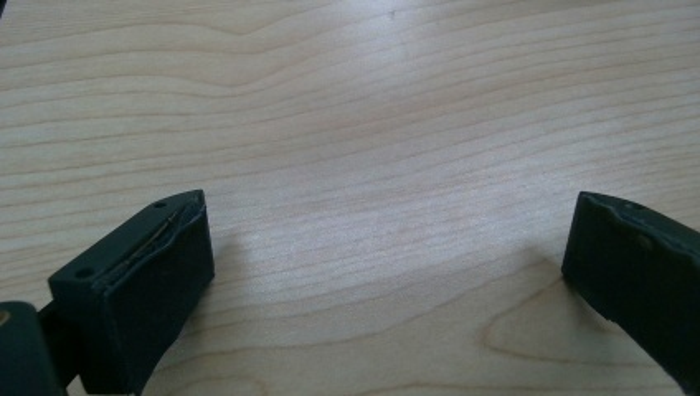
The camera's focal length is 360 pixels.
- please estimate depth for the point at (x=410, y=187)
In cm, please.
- ~10.9 centimeters
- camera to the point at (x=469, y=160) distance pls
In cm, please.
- ~11.2 centimeters
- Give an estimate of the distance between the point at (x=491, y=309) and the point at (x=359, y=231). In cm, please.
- ~4.1 centimeters
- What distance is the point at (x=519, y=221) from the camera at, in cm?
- ~10.4 centimeters
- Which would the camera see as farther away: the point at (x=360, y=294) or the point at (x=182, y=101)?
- The point at (x=182, y=101)
